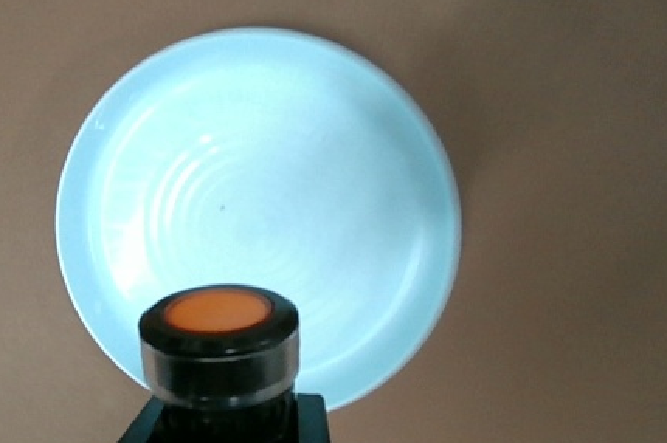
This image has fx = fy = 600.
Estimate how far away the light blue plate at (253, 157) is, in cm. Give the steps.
Real span ≈ 18.4 cm
Opposite edges: (59, 186), (460, 239)
Span in pixels = √((460 - 59)² + (239 - 186)²) = 404 px
Distance = focal length · real span / span in pixels = 600 · 18.4 / 404 = 27.3 cm
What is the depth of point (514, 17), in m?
0.266
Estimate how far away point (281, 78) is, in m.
0.266
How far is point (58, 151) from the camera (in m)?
0.287
